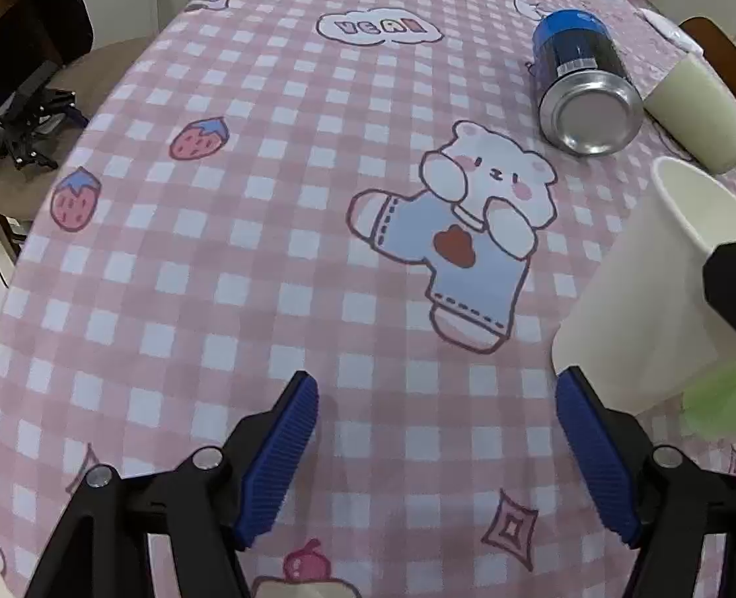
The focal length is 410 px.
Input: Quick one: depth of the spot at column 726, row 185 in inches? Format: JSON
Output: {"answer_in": 10.8}
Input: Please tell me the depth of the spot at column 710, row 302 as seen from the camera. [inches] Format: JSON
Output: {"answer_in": 2.8}
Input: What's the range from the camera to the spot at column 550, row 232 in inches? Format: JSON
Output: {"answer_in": 7.4}
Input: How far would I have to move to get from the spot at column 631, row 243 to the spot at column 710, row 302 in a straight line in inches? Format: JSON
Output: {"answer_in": 1.4}
